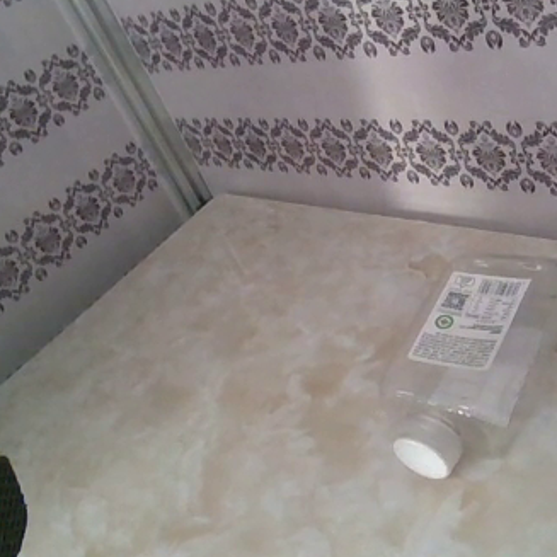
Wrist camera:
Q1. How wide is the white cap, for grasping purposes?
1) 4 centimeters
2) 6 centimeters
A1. 1

